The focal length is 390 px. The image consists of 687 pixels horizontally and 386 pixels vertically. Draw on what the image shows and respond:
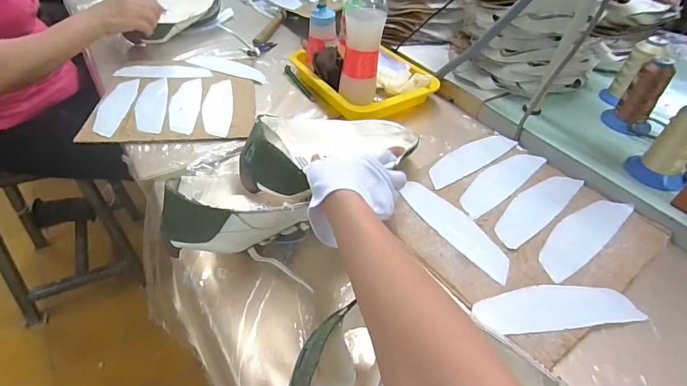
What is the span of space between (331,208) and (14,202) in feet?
3.85

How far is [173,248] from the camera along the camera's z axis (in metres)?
0.41

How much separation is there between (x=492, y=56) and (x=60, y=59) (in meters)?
0.76

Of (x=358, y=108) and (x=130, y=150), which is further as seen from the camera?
(x=358, y=108)

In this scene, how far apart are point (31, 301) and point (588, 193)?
1.31 metres

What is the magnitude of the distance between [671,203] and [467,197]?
0.24m

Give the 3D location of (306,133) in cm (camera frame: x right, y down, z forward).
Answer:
(-5.6, -8.8, 57.5)

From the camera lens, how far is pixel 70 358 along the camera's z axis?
3.450ft

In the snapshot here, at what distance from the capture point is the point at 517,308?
1.405 ft

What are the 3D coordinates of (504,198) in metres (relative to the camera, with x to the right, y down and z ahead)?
(0.218, 0.006, 0.548)

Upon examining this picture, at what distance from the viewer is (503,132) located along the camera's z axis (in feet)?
2.13

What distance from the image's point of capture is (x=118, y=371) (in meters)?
1.03

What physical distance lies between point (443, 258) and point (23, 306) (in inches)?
45.45

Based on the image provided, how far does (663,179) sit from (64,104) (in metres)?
1.08

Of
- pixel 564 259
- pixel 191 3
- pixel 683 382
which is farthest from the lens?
pixel 191 3

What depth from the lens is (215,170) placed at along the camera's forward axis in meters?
0.56

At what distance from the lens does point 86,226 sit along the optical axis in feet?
3.96

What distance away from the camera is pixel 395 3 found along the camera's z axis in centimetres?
81.8

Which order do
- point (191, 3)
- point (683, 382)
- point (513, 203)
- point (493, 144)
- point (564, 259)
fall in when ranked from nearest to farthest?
point (683, 382) → point (564, 259) → point (513, 203) → point (493, 144) → point (191, 3)

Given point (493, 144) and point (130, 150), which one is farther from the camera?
point (493, 144)

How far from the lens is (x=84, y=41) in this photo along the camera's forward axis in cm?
68.7

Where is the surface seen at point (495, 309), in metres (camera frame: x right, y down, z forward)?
(0.159, 0.122, 0.427)

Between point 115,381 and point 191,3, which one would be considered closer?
point 191,3
